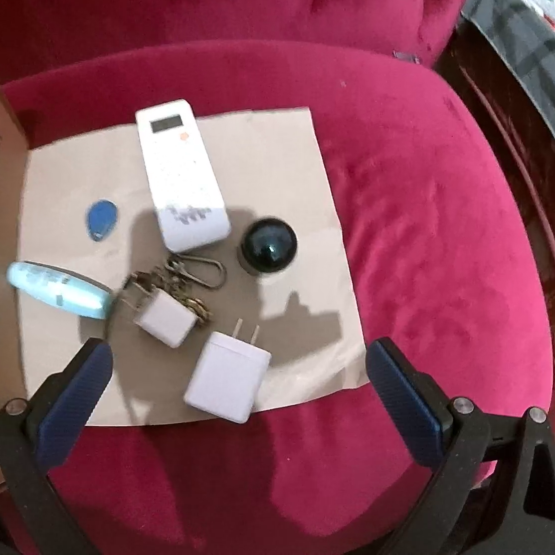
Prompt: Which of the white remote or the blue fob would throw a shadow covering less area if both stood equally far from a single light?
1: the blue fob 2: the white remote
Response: 1

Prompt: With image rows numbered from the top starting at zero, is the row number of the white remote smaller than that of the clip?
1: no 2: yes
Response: 2

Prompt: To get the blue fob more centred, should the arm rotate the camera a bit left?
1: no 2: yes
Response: 2

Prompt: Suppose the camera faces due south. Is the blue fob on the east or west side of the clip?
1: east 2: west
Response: 1

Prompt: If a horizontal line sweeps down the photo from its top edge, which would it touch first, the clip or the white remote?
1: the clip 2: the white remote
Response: 2

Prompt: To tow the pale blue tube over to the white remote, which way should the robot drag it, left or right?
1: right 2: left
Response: 1

